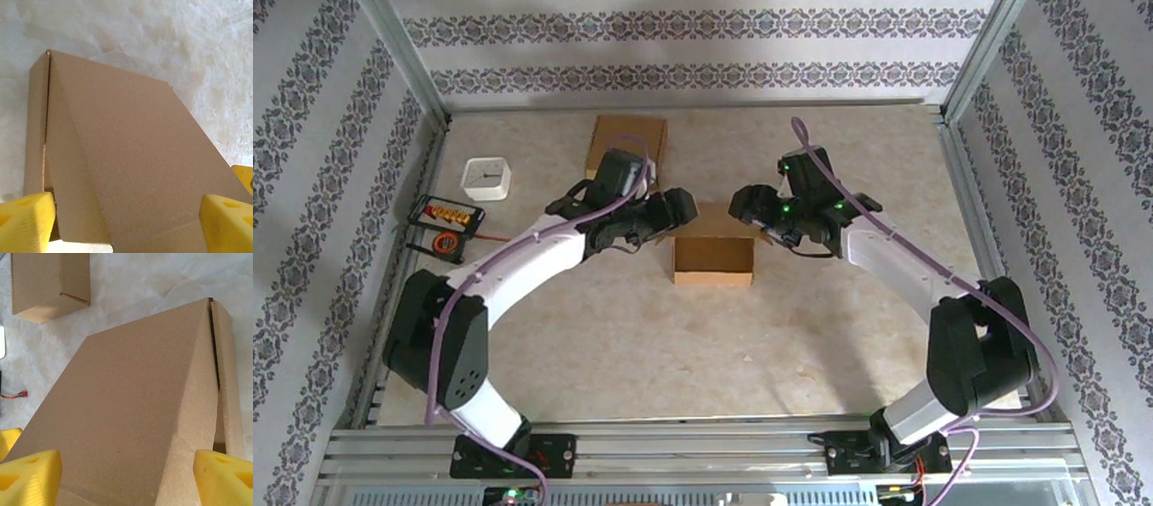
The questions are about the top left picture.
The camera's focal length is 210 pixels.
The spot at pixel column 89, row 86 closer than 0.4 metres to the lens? Yes.
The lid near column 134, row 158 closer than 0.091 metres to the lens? No.
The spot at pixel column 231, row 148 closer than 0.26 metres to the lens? No.
